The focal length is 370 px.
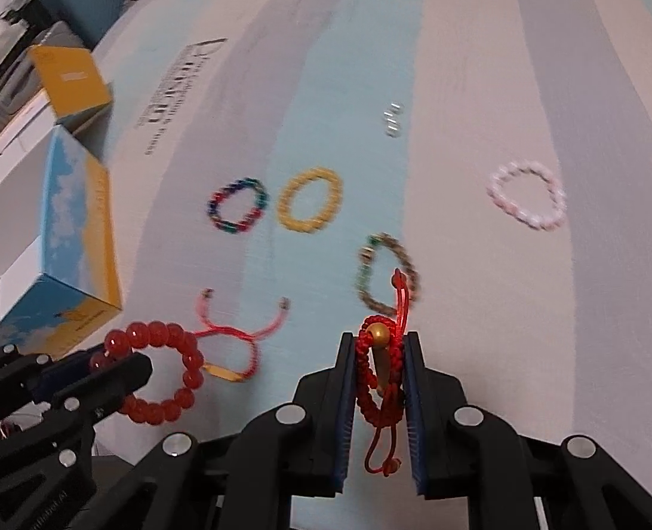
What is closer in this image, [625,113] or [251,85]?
[625,113]

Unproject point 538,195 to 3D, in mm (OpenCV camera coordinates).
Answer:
(190, -63, 287)

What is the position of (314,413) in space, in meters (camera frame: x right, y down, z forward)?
(-0.004, 0.036, 0.085)

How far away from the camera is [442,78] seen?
0.37 meters

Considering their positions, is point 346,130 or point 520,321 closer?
point 520,321

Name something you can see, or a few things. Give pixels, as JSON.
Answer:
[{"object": "red cord bracelet", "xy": [383, 374]}]

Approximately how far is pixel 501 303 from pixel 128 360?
0.853ft

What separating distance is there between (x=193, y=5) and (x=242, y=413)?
0.81m

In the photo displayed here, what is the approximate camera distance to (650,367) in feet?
0.69

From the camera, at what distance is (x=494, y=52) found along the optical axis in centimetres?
37.4

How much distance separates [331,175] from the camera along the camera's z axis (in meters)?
0.35

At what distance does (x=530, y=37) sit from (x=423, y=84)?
0.19 m

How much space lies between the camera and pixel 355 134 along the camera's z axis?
36.5 centimetres

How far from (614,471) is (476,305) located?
233 mm

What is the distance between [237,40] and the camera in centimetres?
51.5

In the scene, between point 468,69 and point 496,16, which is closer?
point 468,69

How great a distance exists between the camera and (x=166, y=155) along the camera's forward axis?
1.425ft

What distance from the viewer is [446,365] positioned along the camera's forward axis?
0.26 m
